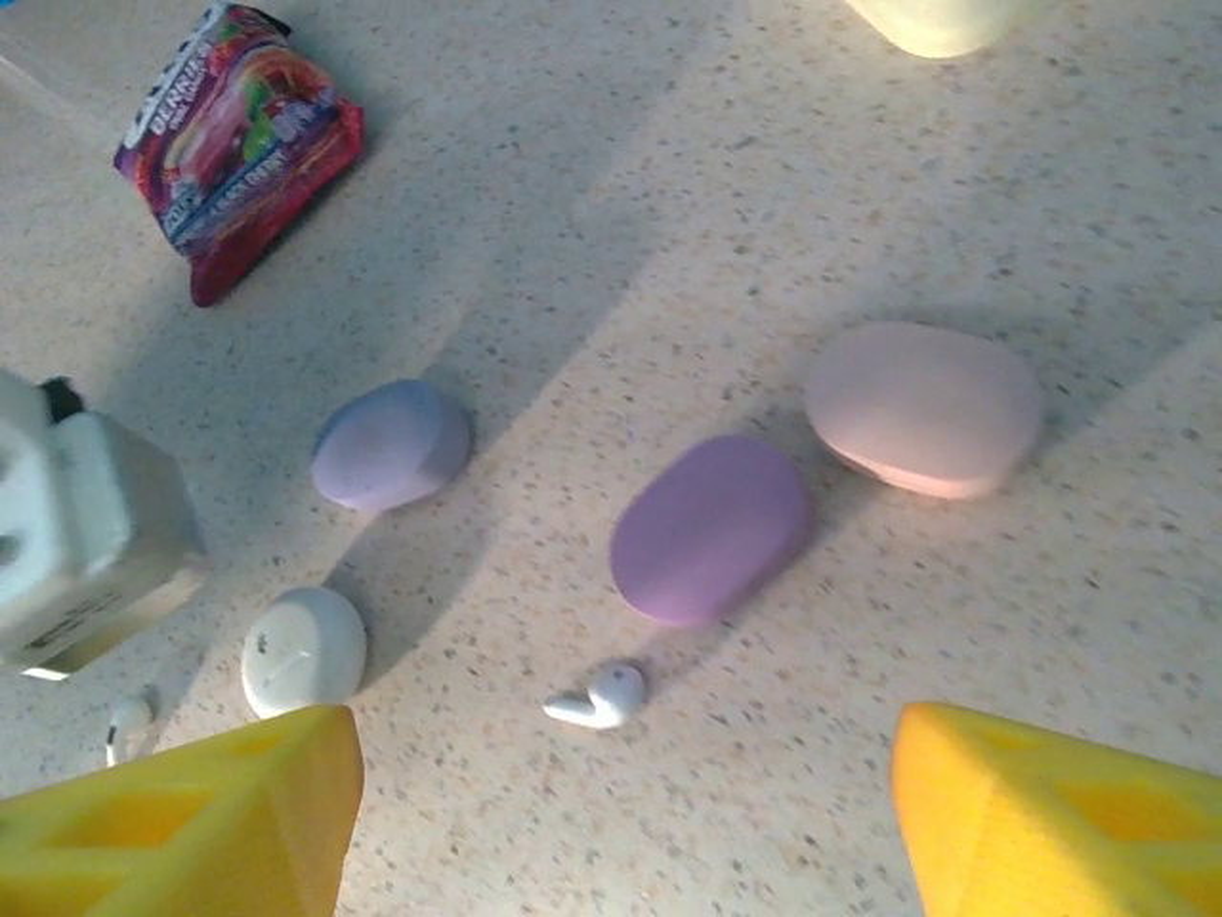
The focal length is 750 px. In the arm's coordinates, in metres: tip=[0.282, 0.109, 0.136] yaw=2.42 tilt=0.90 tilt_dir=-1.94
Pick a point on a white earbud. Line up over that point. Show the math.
White earbud: pixel (596, 694)
Going straight down, the gripper lands at: (812, 746)
Error right in the image ≈ -0.059 m
Error up in the image ≈ 0.015 m
Image right, in the arm's axes = (cos(yaw), sin(yaw)) = (cos(2.42), sin(2.42)) = (-0.751, 0.661)
Image up, in the arm's axes = (-sin(yaw), cos(yaw)) = (-0.661, -0.751)
Move = error right × image right + error up × image up = -0.059 × (-0.751, 0.661) + 0.015 × (-0.661, -0.751) = (0.034, -0.050) m
Goal = tip + move = (0.282, 0.109) + (0.034, -0.050) = (0.316, 0.059) m
Length of the move = √(0.034² + (-0.050)²) = 0.060 m
Already lined up (within 0.02 m)? 0.060 ≥ 0.02, so no
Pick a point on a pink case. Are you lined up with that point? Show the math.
Pink case: pixel (925, 407)
Going straight down, the gripper lands at: (812, 746)
Error right in the image ≈ 0.043 m
Error up in the image ≈ 0.080 m
Image right, in the arm's axes = (cos(yaw), sin(yaw)) = (cos(2.42), sin(2.42)) = (-0.751, 0.661)
Image up, in the arm's axes = (-sin(yaw), cos(yaw)) = (-0.661, -0.751)
Move = error right × image right + error up × image up = 0.043 × (-0.751, 0.661) + 0.080 × (-0.661, -0.751) = (-0.085, -0.032) m
Goal = tip + move = (0.282, 0.109) + (-0.085, -0.032) = (0.197, 0.077) m
Length of the move = √((-0.085)² + (-0.032)²) = 0.091 m
Lined up (within 0.02 m)? 0.091 ≥ 0.02, so no
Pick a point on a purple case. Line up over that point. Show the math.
Purple case: pixel (711, 526)
Going straight down, the gripper lands at: (812, 746)
Error right in the image ≈ -0.016 m
Error up in the image ≈ 0.056 m
Image right, in the arm's axes = (cos(yaw), sin(yaw)) = (cos(2.42), sin(2.42)) = (-0.751, 0.661)
Image up, in the arm's axes = (-sin(yaw), cos(yaw)) = (-0.661, -0.751)
Move = error right × image right + error up × image up = -0.016 × (-0.751, 0.661) + 0.056 × (-0.661, -0.751) = (-0.025, -0.053) m
Goal = tip + move = (0.282, 0.109) + (-0.025, -0.053) = (0.257, 0.056) m
Length of the move = √((-0.025)² + (-0.053)²) = 0.059 m
Already lined up (within 0.02 m)? 0.059 ≥ 0.02, so no
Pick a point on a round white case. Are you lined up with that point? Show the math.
Round white case: pixel (304, 648)
Going straight down, the gripper lands at: (812, 746)
Error right in the image ≈ -0.164 m
Error up in the image ≈ 0.034 m
Image right, in the arm's axes = (cos(yaw), sin(yaw)) = (cos(2.42), sin(2.42)) = (-0.751, 0.661)
Image up, in the arm's axes = (-sin(yaw), cos(yaw)) = (-0.661, -0.751)
Move = error right × image right + error up × image up = -0.164 × (-0.751, 0.661) + 0.034 × (-0.661, -0.751) = (0.101, -0.134) m
Goal = tip + move = (0.282, 0.109) + (0.101, -0.134) = (0.383, -0.025) m
Length of the move = √(0.101² + (-0.134)²) = 0.168 m
Lined up (within 0.02 m)? 0.168 ≥ 0.02, so no
